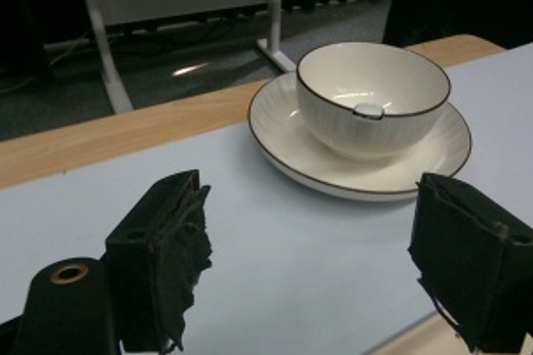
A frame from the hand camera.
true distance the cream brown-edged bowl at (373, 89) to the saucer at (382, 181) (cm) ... 8.9
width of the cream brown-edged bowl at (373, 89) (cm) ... 10.7
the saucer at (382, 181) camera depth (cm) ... 29.5
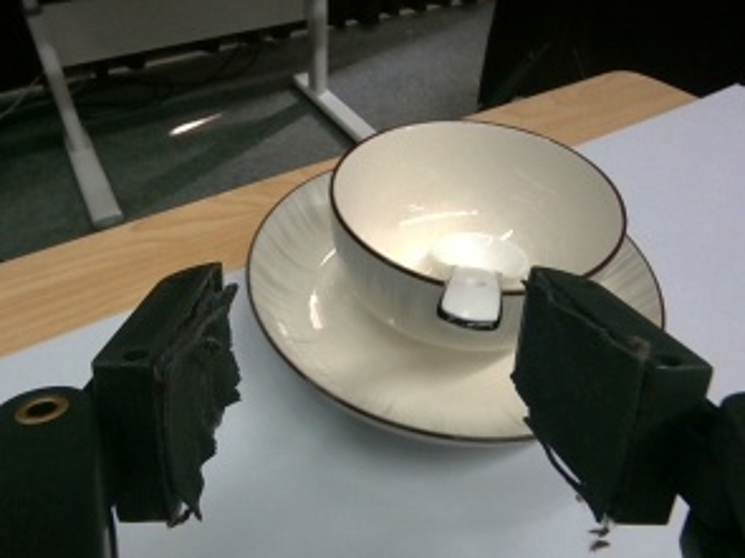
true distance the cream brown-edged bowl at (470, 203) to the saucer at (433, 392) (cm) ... 9.6
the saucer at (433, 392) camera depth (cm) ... 22.3
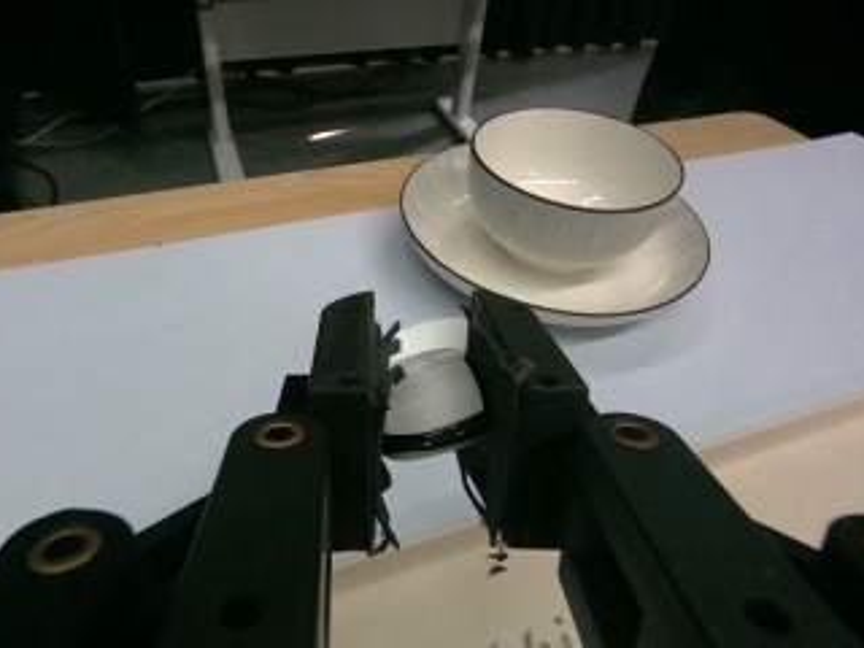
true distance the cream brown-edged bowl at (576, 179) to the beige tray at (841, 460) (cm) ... 20.2
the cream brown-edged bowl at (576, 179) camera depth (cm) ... 36.6
